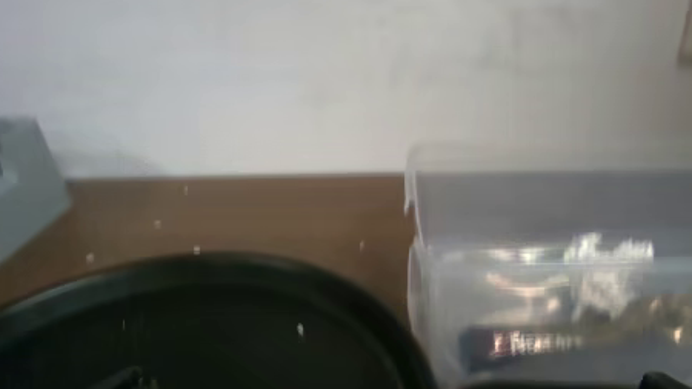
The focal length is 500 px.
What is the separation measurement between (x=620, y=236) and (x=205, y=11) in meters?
0.493

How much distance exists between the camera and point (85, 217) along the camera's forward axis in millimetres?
581

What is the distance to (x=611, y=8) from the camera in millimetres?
532

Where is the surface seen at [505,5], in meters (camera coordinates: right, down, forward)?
(0.176, -0.208, 0.542)

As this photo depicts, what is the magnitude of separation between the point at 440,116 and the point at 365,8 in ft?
0.496

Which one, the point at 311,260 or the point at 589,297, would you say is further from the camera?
the point at 311,260

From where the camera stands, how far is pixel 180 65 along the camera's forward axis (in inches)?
23.86

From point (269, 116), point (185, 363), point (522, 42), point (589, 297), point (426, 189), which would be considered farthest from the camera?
point (269, 116)

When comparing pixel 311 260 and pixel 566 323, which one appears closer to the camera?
pixel 566 323

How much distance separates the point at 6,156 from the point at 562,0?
596 millimetres

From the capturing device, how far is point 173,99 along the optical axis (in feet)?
2.050

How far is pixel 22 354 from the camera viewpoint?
377 millimetres

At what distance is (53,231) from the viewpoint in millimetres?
555

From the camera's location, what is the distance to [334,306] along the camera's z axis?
38.2 centimetres

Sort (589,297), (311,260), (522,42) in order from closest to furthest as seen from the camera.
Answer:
(589,297)
(311,260)
(522,42)

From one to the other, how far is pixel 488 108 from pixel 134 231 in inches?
16.55

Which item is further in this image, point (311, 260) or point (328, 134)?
point (328, 134)

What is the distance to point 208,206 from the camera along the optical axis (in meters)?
0.586

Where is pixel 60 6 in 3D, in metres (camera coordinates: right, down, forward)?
(-0.315, -0.208, 0.590)

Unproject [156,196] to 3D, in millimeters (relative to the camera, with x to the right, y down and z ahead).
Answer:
(-225, 3, 621)

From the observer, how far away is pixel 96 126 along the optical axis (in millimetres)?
650

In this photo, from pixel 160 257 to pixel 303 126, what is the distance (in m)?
0.250

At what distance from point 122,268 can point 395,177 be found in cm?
32.4
